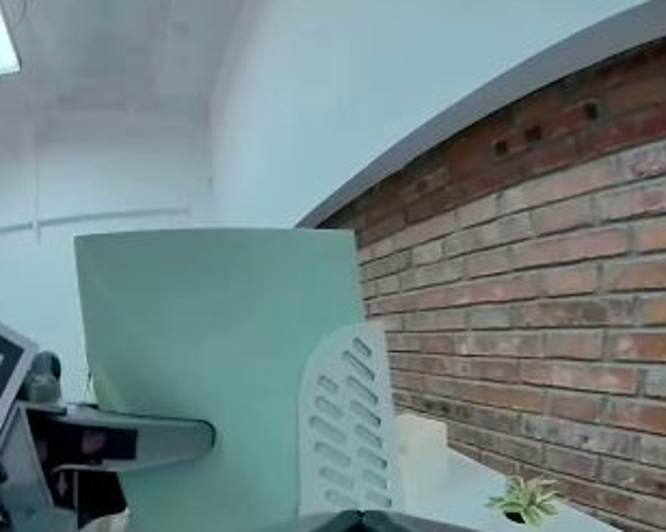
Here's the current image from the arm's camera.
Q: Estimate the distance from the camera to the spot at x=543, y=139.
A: Looking through the camera, the spot at x=543, y=139 is about 0.550 metres away.
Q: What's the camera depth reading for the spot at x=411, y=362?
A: From the look of it, the spot at x=411, y=362 is 0.880 metres from the camera.
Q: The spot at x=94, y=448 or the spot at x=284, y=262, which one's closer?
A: Out of the spot at x=284, y=262 and the spot at x=94, y=448, closest to the camera is the spot at x=94, y=448.
